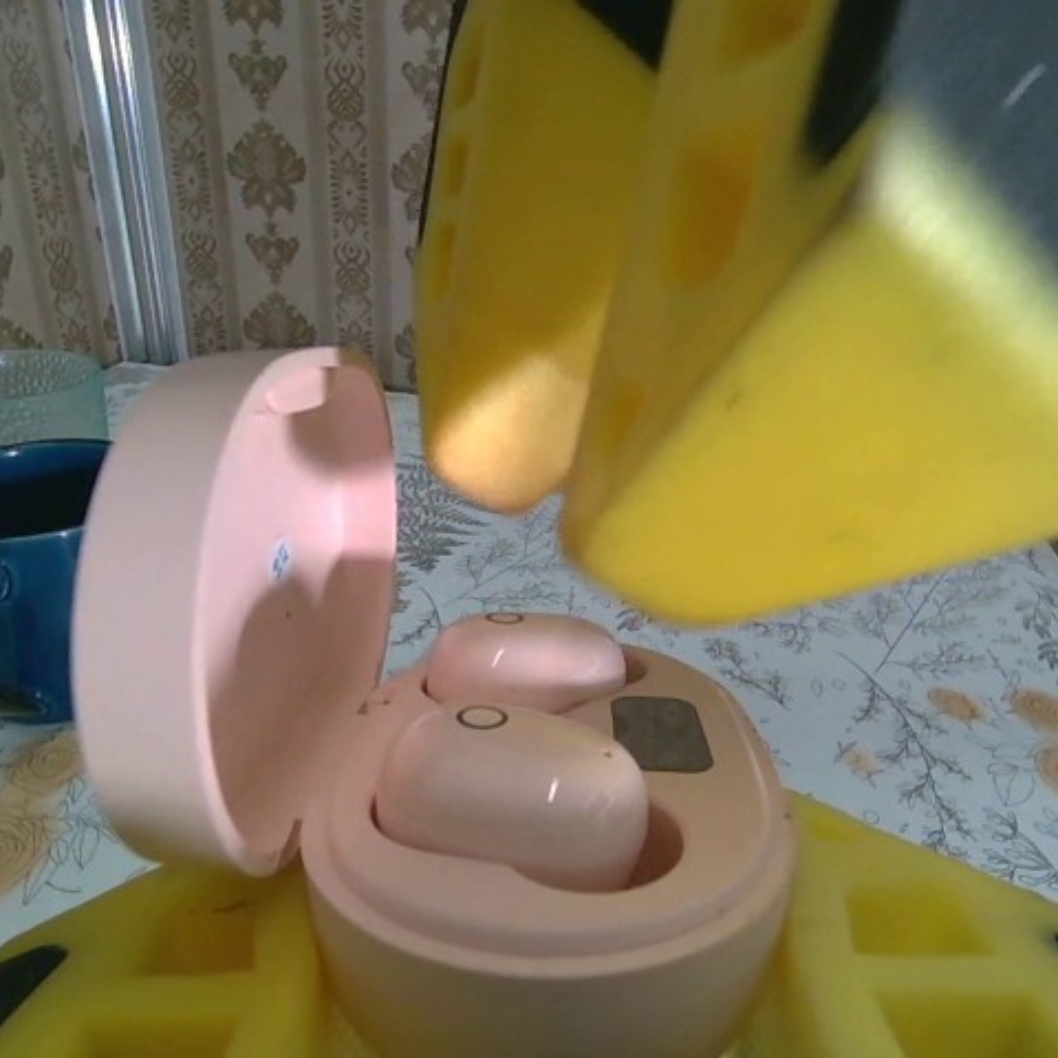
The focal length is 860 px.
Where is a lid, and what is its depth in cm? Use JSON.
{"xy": [184, 618], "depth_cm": 5.0}
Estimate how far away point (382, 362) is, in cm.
74.8
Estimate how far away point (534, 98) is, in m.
0.096
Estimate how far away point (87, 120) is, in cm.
66.7
